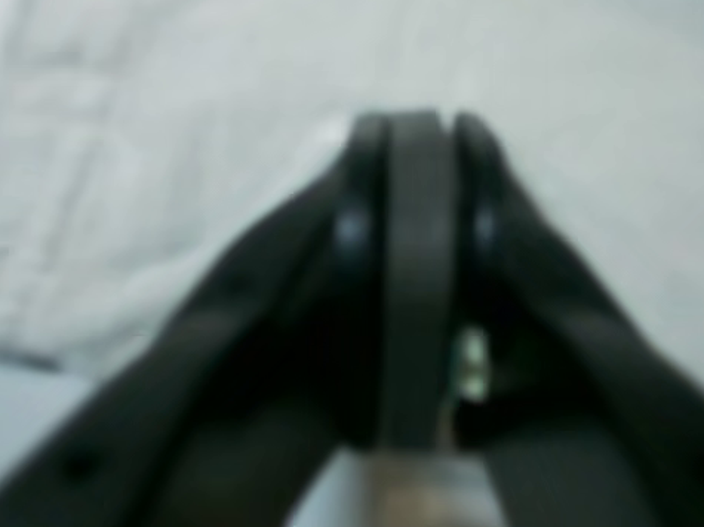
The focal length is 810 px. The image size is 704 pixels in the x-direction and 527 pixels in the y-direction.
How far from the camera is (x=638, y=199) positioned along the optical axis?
0.15 m

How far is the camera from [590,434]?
0.232 ft

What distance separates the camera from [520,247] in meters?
0.09

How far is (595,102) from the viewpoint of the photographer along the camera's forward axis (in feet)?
0.51

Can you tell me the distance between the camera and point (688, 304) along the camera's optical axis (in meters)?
0.15

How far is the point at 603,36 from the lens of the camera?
15.4cm

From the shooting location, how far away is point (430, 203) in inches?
3.75

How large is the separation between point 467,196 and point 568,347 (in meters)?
0.03

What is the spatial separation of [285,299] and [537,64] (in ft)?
0.30

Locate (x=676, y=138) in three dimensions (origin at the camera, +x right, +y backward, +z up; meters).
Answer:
(0.064, -0.153, 0.025)

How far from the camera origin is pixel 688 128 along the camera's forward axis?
0.15 meters

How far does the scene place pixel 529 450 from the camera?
0.280 ft

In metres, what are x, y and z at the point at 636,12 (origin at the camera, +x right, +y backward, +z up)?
(0.056, -0.153, 0.050)

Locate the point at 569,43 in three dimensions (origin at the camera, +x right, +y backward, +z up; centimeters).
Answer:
(4.3, -15.4, 4.3)
